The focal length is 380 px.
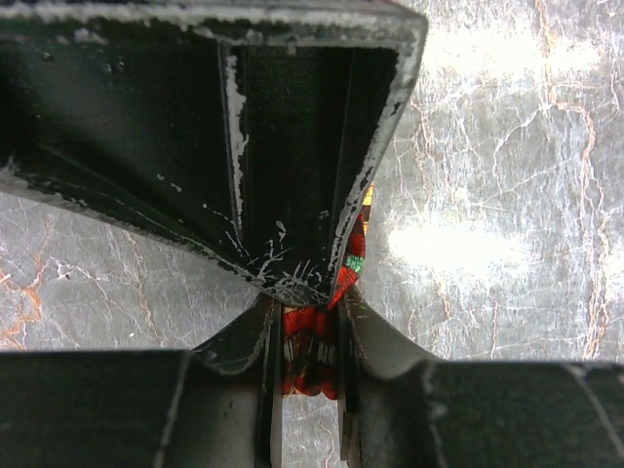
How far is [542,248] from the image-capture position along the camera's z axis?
0.478 ft

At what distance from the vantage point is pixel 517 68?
130 millimetres

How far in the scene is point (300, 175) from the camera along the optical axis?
76 millimetres

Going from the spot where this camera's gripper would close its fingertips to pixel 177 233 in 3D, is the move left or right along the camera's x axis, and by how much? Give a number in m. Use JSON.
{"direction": "left", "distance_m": 0.027}

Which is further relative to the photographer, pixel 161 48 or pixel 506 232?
pixel 506 232

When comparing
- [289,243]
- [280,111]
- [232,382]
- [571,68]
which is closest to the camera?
[232,382]

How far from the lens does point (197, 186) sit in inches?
2.90

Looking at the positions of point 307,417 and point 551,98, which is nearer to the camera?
point 551,98

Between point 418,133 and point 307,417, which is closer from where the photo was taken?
point 418,133

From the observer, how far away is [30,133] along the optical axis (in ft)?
0.20

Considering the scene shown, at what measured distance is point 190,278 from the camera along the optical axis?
15.8cm

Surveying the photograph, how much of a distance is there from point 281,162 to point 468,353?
0.13 metres

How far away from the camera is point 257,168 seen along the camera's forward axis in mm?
73

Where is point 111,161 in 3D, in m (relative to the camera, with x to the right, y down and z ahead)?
(-0.036, -0.013, 0.067)

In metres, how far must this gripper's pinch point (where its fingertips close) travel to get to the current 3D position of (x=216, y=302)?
0.04

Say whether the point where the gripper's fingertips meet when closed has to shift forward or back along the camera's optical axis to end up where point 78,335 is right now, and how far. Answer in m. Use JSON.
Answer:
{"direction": "forward", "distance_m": 0.020}

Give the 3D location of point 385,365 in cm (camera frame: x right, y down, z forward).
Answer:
(1.2, 2.3, 6.8)

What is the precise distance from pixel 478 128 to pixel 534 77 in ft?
0.08

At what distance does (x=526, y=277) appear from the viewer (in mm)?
149

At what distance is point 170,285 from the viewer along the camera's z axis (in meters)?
0.16

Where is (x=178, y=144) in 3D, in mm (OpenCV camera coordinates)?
(-24, -16, 67)

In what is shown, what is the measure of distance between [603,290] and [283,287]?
13.1 cm

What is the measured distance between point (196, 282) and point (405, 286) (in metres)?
0.09

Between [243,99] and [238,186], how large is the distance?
0.058ft

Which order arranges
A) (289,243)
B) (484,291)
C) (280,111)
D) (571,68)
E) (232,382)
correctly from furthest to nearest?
1. (484,291)
2. (571,68)
3. (289,243)
4. (280,111)
5. (232,382)

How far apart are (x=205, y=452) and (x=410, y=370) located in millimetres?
23

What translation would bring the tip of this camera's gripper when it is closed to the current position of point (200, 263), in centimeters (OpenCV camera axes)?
(-4.6, -0.7, 0.6)
